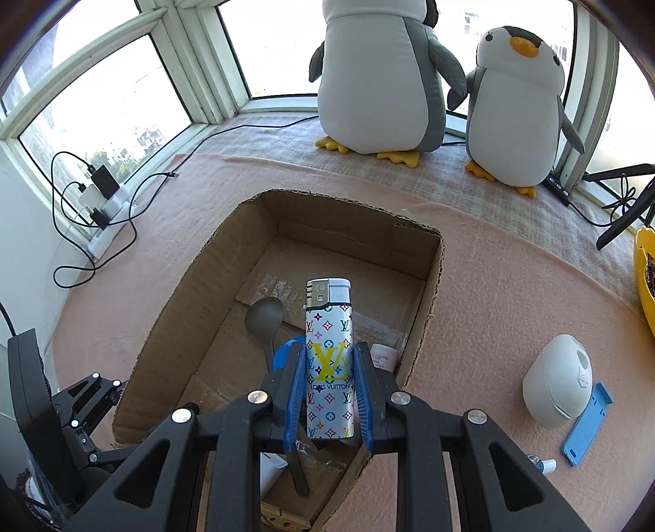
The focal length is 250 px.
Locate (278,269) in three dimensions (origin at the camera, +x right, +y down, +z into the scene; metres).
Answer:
(-0.047, -0.014, 0.232)

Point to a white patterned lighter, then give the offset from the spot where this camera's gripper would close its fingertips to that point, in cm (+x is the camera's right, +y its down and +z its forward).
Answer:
(328, 360), offset (-0.1, -0.1, -1.5)

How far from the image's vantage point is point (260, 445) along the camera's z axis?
6.4cm

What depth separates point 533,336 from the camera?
0.540ft

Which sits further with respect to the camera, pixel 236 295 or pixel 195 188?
pixel 195 188

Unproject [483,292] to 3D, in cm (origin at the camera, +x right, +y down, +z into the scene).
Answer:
(13.6, 0.7, 19.3)

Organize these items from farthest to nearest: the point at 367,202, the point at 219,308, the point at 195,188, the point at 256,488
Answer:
the point at 195,188 > the point at 367,202 > the point at 219,308 > the point at 256,488

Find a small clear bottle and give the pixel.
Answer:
[540,465]

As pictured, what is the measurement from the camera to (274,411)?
75 mm

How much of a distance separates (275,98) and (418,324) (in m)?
0.562

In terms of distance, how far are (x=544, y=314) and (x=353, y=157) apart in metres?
0.296

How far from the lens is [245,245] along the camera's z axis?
8.74 inches

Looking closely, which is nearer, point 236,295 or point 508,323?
point 508,323

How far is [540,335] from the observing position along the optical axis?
0.163 meters

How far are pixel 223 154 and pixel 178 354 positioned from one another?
1.191ft

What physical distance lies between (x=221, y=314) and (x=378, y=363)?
14.5cm

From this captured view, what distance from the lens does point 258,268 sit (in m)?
0.236

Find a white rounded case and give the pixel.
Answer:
[557, 381]

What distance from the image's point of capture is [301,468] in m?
0.145

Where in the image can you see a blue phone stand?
[586,426]

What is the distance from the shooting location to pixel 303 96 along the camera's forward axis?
0.417 m

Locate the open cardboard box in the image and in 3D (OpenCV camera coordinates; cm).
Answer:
(172,327), at (-12.5, 3.5, 17.3)
